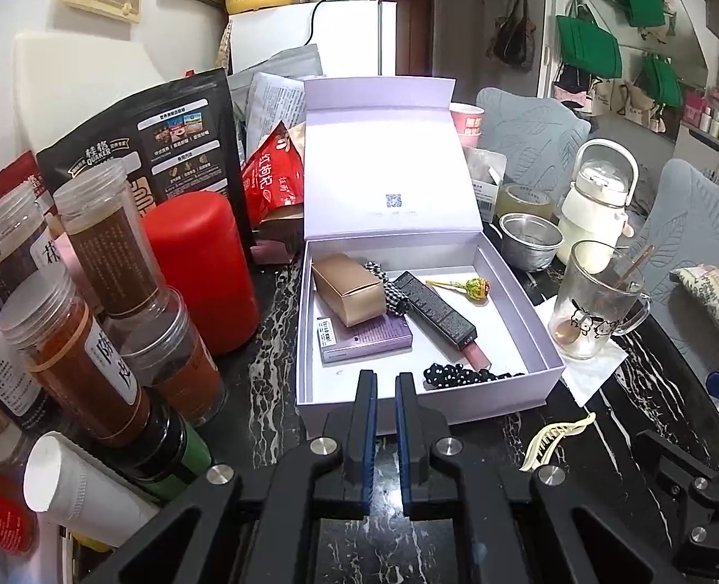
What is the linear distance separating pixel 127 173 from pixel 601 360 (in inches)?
21.98

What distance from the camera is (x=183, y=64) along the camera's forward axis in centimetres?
59.9

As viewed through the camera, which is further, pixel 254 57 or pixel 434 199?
pixel 254 57

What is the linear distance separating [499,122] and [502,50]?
58.79 inches

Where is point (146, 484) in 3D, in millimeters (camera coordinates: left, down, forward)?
(161, 141, 180)

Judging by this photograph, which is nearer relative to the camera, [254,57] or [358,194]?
[358,194]

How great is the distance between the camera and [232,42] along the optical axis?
0.737m

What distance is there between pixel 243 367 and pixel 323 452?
0.275m

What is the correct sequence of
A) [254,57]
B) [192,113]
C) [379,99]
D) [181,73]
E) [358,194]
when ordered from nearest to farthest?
[192,113], [358,194], [379,99], [181,73], [254,57]

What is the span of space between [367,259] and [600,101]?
2.126 metres

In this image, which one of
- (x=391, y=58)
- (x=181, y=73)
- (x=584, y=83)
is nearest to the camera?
(x=181, y=73)

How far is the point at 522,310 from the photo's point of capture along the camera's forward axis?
31.2cm

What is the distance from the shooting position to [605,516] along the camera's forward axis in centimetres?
4.2

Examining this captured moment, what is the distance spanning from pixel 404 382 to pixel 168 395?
0.215 m

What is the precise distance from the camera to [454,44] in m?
2.543

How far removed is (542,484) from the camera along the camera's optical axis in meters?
0.057

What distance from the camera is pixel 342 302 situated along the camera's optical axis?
31.1 centimetres

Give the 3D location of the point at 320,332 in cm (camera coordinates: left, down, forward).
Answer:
(3.9, 4.1, 33.1)

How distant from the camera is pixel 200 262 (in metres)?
0.266

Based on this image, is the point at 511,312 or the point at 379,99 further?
the point at 379,99

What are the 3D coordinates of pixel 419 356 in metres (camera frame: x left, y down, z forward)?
(-0.060, 0.064, 0.324)

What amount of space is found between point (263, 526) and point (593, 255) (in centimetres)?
36.9

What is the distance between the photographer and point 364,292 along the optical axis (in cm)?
31.5
